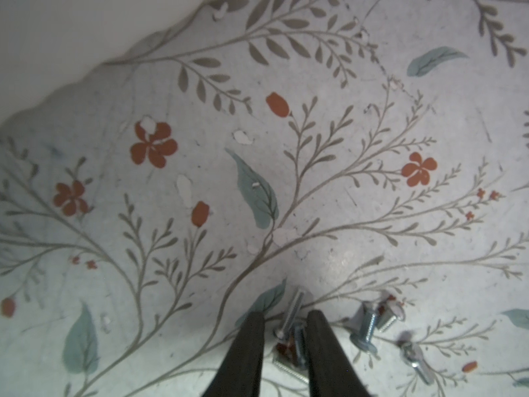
Q: My fingers need to get to the small silver screw near (282, 331). Left or right, up or down, forward or back, by how much each? [meters] Return JSON. Use signs: + is right and down and forward.
A: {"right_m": -0.004, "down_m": 0.002, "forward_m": -0.002}
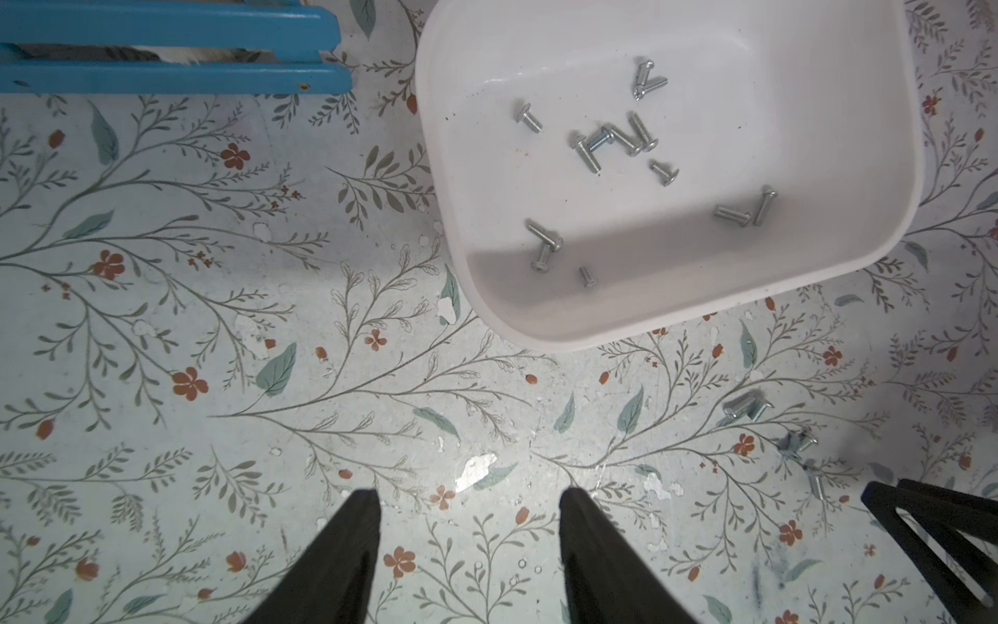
Q: My fingers need to get to the small silver screw near (725, 213). Left or right, up or down, forward or back, by how much each? [meters] Return JSON. Positive means right and down and forward.
A: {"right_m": 0.164, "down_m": -0.037, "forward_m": 0.171}
